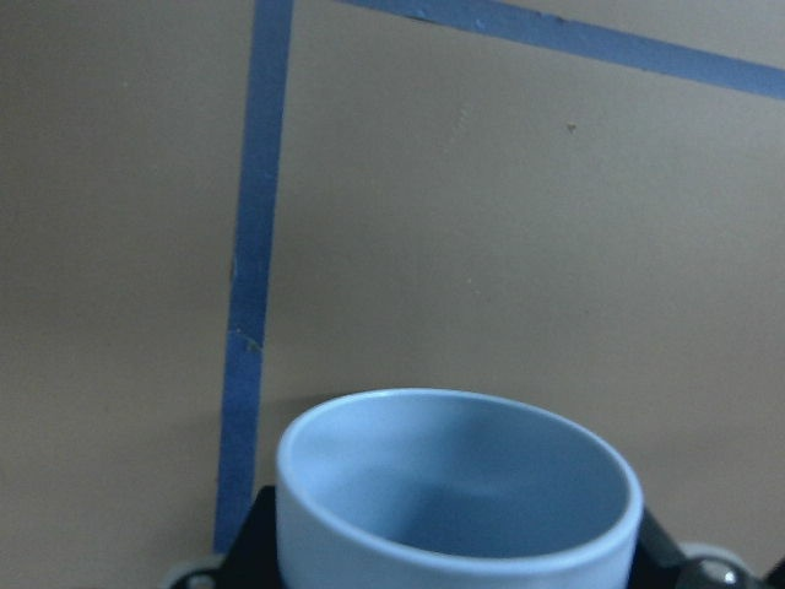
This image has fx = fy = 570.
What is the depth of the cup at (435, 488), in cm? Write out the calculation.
Physical size ~ 8.8 cm
Opposite edges: (277, 488), (639, 488)
Size in the image = 639 - 277 = 362 px
Distance = focal length * physical size / size in the image = 570 * 8.8 / 362 = 13.9 cm
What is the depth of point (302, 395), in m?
0.16
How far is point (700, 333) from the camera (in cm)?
19.8
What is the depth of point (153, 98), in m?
0.14
